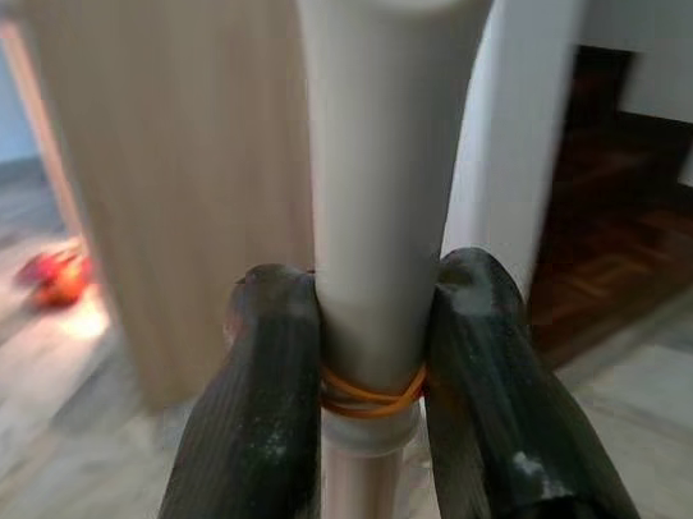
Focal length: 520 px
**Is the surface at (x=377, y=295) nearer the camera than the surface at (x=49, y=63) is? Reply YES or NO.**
YES

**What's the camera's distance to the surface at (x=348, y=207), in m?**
I'd say 0.073m.

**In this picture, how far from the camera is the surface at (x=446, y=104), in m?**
The surface at (x=446, y=104) sits about 0.066m away.

